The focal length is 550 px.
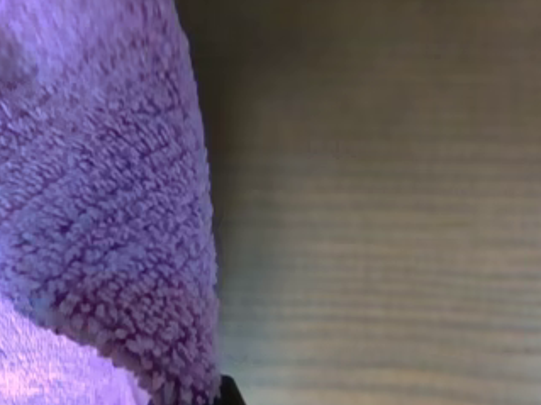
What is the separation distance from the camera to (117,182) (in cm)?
12.4

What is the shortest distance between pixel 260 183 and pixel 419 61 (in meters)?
0.057

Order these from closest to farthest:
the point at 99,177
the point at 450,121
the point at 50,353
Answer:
the point at 99,177, the point at 50,353, the point at 450,121

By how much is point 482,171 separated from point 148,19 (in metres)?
0.108

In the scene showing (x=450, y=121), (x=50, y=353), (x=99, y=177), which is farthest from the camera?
(x=450, y=121)

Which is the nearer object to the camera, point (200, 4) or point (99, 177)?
point (99, 177)

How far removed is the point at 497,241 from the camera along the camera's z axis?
182 mm

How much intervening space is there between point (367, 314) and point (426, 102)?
0.067m

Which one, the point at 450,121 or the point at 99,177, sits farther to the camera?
the point at 450,121

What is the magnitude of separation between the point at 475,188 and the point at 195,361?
117 millimetres

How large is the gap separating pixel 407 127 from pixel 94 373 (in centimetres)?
11.5

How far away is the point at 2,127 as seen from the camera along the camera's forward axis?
0.131 meters

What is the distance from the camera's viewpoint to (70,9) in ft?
0.430

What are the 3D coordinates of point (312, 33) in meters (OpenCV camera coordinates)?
(0.011, -0.047, 0.157)

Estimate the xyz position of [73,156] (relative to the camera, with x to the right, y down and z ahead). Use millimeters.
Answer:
(-47, -11, 128)

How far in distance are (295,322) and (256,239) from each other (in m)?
0.031

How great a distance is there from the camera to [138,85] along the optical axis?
13.2 cm

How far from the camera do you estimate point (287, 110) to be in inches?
6.32

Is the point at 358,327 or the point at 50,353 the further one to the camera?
the point at 358,327

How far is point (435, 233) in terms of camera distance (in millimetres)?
177

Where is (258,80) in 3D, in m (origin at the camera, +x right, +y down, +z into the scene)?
(-0.004, -0.034, 0.157)

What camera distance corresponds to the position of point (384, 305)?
0.180 meters

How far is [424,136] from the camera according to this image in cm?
17.0
